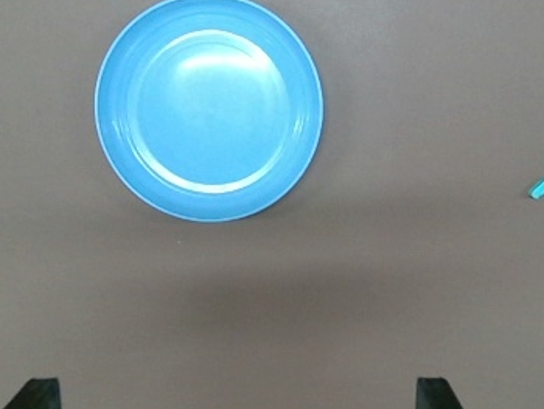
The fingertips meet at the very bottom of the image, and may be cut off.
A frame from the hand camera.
- Work out where to send the fingers, relative to themselves, to reach the blue plate at [210, 108]. A rough figure will do.
- 51 mm left / 79 mm up / 384 mm forward.
